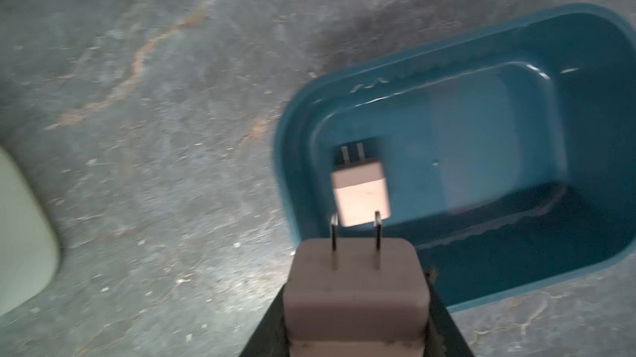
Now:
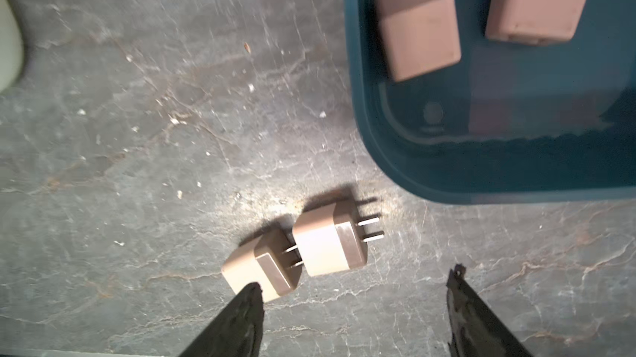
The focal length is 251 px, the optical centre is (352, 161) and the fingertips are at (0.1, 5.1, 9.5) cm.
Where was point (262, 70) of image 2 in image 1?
[243, 231]
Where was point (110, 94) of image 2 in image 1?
[128, 271]
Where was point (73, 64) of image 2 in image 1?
[97, 255]
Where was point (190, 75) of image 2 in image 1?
[189, 245]
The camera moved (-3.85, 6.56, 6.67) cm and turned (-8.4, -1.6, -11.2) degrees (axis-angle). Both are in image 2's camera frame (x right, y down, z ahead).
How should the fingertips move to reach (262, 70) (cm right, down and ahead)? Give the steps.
Same point in image 1: (243, 231)
Lens distortion: small, but non-square pixels can throw off triangulation
Depth: about 17.5 cm
Right of the camera: about -6.3 cm
Down from the camera: about -5.9 cm
Offset = (right, down, depth) - fingertips = (-6.3, -5.9, 17.5) - (0.1, 5.1, 9.5) = (-6.4, -11.0, 8.0) cm
Between the fingers? no
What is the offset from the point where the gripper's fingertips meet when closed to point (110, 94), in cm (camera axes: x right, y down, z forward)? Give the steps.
Same point in image 1: (128, 271)
Lens distortion: small, but non-square pixels can throw off triangulation
Depth: about 18.4 cm
Right of the camera: about -17.8 cm
Down from the camera: about -4.6 cm
Offset = (right, down, depth) - fingertips = (-17.8, -4.6, 18.4) - (0.1, 5.1, 9.5) = (-17.9, -9.7, 8.9) cm
Between the fingers? no
